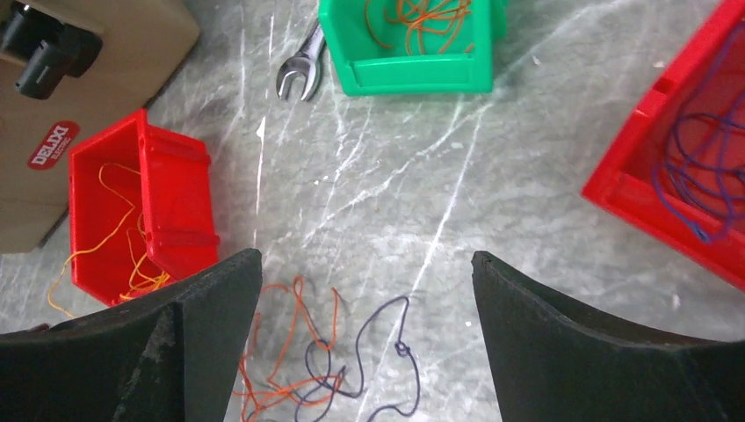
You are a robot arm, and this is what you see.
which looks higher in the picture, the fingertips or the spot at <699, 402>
the fingertips

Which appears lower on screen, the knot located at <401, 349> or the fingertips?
the knot located at <401, 349>

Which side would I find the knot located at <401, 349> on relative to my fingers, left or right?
right

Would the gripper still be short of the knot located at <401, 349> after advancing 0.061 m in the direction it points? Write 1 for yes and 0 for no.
0

